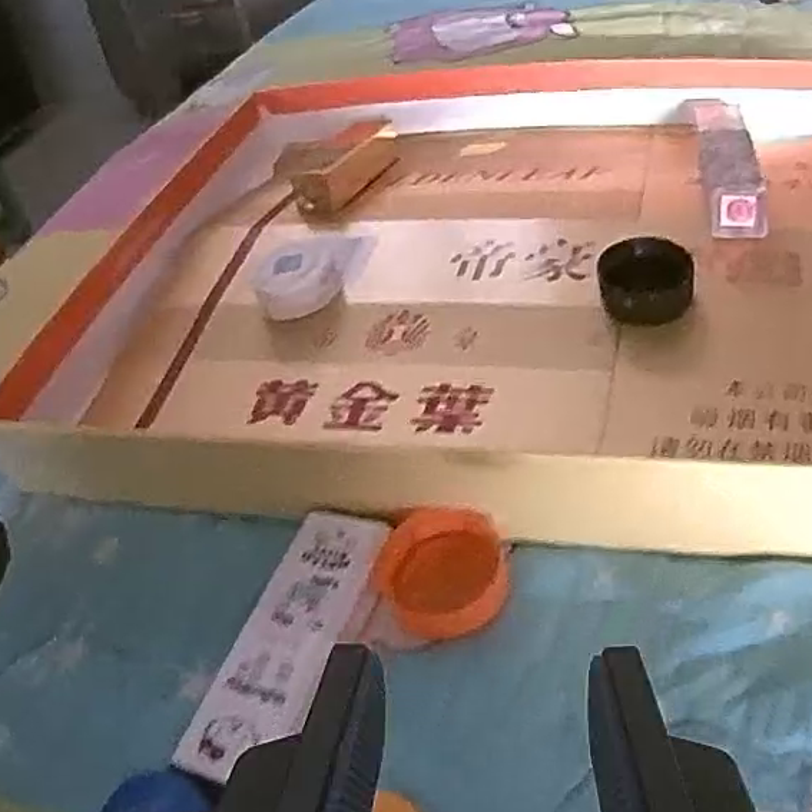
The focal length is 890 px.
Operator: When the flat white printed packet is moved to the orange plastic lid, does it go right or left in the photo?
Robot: right
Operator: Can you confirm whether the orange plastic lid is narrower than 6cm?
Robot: yes
